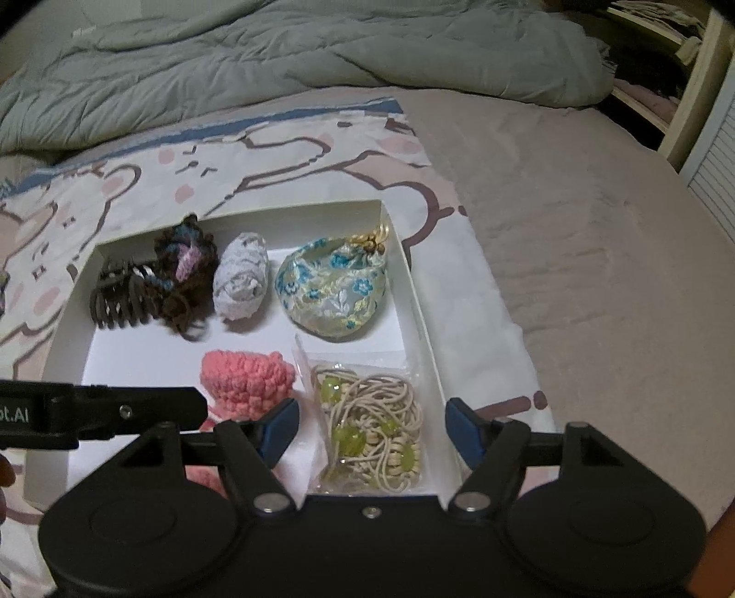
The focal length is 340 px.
### The spot at x=507, y=582 vs the spot at x=304, y=241, which is nearer the lens?
Going with the spot at x=507, y=582.

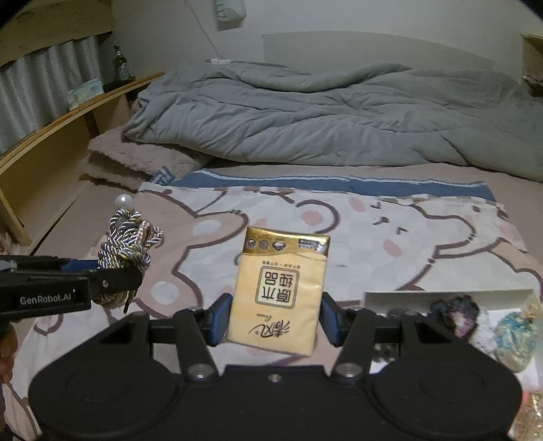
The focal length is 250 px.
### The spot at x=279, y=200 vs the spot at x=230, y=126, which is nearer the lens?
Going with the spot at x=279, y=200.

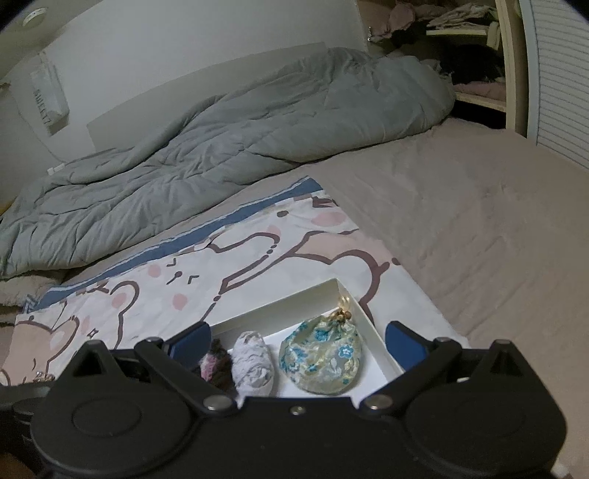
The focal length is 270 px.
### The spot at x=484, y=100 vs the spot at x=279, y=44, which is nearer the lens?
Going with the spot at x=484, y=100.

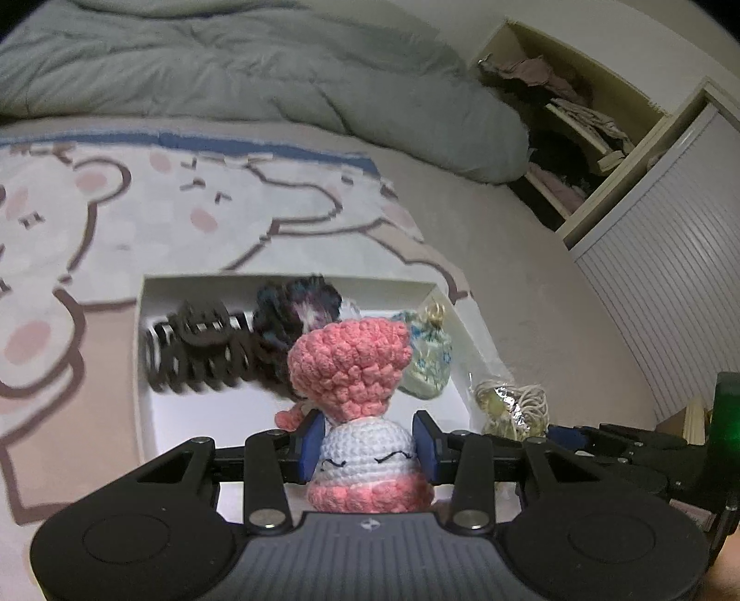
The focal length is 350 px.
### The spot at x=542, y=84 vs the spot at x=391, y=270, which is nearer the lens?
Going with the spot at x=391, y=270.

